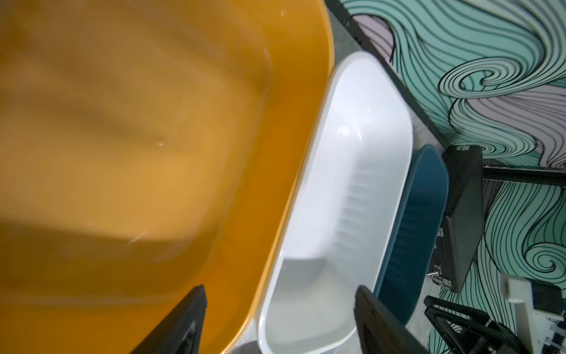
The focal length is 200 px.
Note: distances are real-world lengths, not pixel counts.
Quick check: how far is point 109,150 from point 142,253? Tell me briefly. About 69 mm apart.
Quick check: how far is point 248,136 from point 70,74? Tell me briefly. About 114 mm apart.
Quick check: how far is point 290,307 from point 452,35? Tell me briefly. About 382 mm apart.
